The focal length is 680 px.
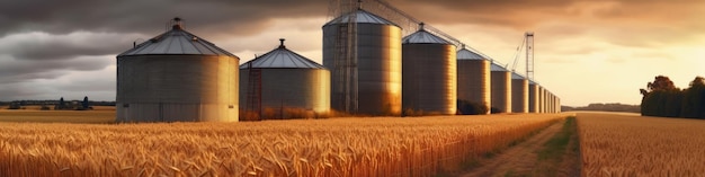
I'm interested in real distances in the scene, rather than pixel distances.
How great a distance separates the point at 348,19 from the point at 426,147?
56.5 metres

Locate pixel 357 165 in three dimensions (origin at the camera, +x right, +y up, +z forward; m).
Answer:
(0.09, -1.39, 12.27)

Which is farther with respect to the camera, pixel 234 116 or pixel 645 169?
pixel 234 116

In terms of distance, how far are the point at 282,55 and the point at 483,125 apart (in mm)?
34728

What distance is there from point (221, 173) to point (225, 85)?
41.0m

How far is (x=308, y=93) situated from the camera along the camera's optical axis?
2422 inches

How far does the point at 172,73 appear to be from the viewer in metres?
46.4

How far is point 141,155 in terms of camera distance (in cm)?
1069

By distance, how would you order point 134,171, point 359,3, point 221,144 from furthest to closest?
point 359,3 → point 221,144 → point 134,171

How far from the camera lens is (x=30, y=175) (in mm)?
10820

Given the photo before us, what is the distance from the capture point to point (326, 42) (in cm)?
7456

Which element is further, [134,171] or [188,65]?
[188,65]

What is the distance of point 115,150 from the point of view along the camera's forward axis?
36.4 ft

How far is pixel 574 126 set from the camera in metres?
59.2

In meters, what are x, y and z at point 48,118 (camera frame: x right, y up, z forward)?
(-27.34, -2.74, 61.03)

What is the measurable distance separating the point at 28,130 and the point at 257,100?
114 feet

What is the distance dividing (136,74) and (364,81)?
97.4ft

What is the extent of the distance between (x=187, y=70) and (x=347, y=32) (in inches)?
1122

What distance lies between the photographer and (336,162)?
11.6 m

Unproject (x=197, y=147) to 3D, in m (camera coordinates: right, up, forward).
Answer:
(-3.18, -1.20, 13.90)

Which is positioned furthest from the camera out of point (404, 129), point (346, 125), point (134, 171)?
point (346, 125)

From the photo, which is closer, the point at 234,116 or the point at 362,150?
the point at 362,150

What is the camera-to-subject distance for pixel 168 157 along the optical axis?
33.3 ft
